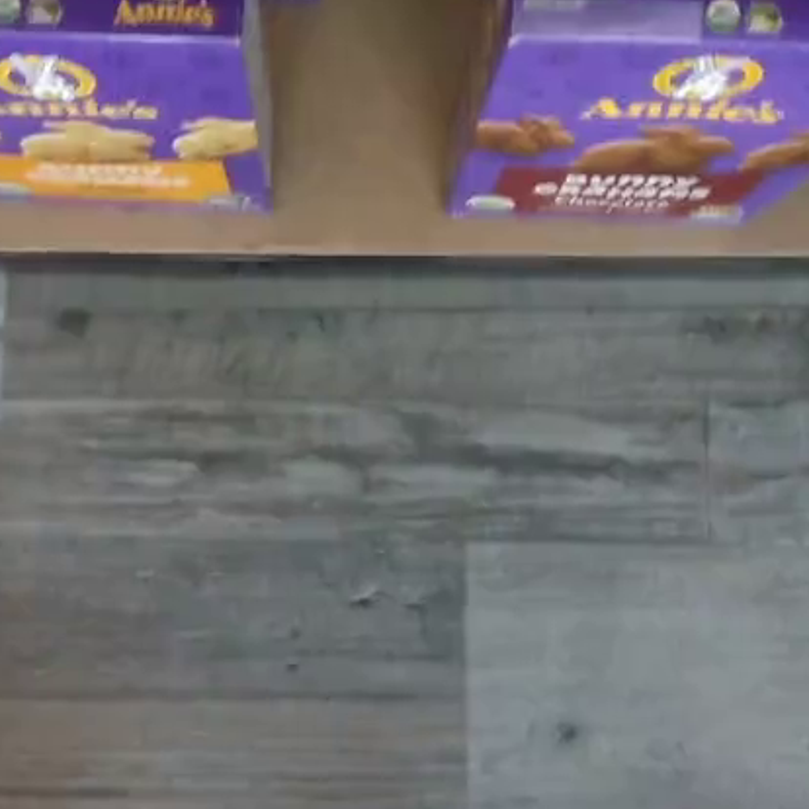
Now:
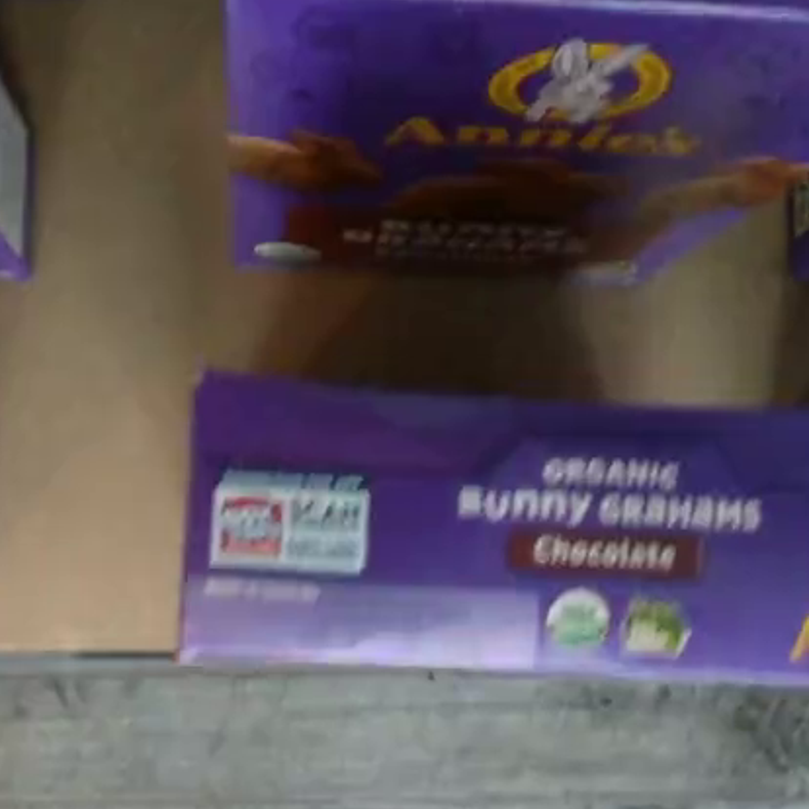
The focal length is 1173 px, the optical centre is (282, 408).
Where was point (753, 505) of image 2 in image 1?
out of view
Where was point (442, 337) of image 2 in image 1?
hidden
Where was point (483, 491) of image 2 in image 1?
out of view
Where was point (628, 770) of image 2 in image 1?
[737, 376]
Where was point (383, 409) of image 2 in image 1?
out of view
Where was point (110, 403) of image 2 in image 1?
[372, 85]
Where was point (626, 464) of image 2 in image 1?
out of view
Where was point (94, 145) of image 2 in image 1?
out of view
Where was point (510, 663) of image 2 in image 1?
[693, 41]
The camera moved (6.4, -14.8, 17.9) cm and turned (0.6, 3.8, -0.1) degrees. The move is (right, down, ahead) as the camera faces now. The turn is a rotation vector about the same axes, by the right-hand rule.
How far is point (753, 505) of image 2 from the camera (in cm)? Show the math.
In image 1: out of view, so can't triangulate
Depth by eye ≈ 19.1 cm
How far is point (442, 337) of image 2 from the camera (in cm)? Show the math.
In image 1: hidden, so can't triangulate
Depth by eye ≈ 40.2 cm
